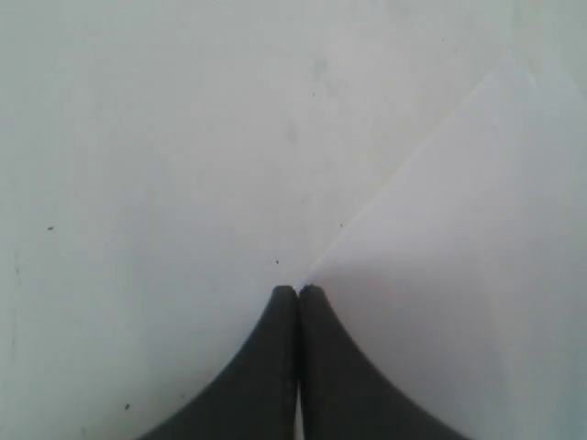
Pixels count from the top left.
Query: Camera distance of point [179, 73]? (in cm) Answer in a sentence.
Result: The depth of point [179, 73] is 13.1 cm.
Query: camera to point [65, 370] distance pls
(in cm) Answer in a sentence.
Result: From where the picture was taken, point [65, 370] is about 10.0 cm away.
Query: Give me the depth of point [47, 176]. (in cm) Answer in a sentence.
Result: Looking through the camera, point [47, 176] is about 10.9 cm away.
